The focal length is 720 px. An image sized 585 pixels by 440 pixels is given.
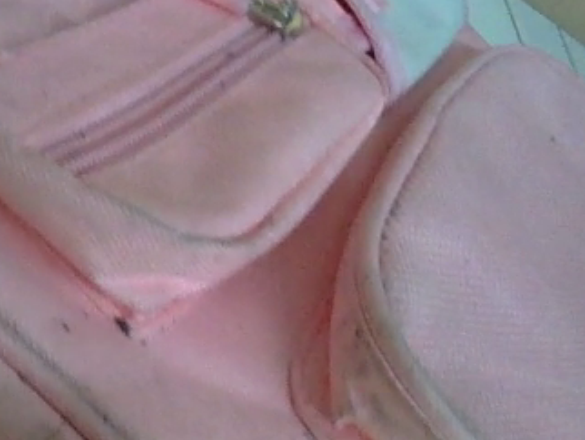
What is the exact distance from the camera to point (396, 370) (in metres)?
0.134

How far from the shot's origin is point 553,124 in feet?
0.846

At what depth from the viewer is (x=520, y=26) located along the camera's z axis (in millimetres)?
655

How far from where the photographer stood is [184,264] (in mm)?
126

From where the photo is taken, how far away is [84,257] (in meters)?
0.112

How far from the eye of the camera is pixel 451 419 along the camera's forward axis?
132mm

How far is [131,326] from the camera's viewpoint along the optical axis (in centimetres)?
12.1
